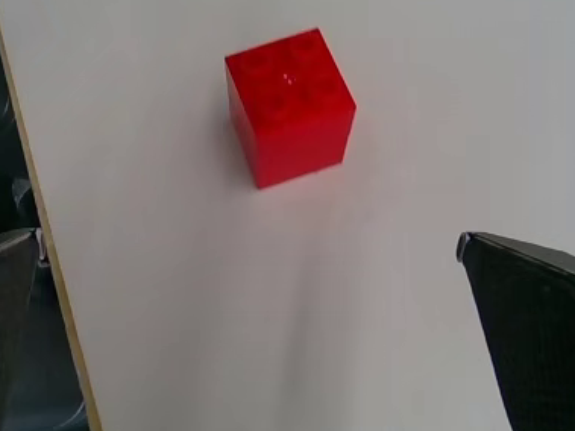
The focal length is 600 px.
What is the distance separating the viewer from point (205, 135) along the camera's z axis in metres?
0.21

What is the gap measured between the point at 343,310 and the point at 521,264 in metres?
0.11

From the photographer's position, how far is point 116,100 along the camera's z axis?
214 mm

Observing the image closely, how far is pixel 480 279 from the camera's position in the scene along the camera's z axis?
0.328ft

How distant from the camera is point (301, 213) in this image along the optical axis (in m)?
0.20

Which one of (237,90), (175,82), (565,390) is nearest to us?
(565,390)

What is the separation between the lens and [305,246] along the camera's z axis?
200 mm

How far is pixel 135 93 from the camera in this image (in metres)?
0.22

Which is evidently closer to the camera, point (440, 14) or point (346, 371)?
point (346, 371)

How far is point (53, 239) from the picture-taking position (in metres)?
0.19

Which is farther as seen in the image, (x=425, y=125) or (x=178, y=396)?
(x=425, y=125)

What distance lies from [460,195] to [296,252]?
0.195 feet

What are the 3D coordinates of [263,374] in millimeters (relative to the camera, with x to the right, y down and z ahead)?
(-8, 48, 183)

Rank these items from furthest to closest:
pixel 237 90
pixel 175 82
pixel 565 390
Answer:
1. pixel 175 82
2. pixel 237 90
3. pixel 565 390

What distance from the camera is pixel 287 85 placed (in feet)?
0.58

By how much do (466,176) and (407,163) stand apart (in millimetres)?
20

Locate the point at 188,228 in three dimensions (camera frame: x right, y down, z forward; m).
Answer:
(-0.033, 0.004, 0.199)

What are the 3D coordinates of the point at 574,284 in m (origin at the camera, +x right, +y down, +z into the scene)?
(0.035, 0.008, 0.077)

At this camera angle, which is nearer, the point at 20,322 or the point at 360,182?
the point at 20,322

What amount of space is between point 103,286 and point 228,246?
42mm

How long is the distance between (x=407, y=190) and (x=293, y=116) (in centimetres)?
5.6

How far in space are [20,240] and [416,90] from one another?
16.9 centimetres

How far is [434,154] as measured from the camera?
215 mm
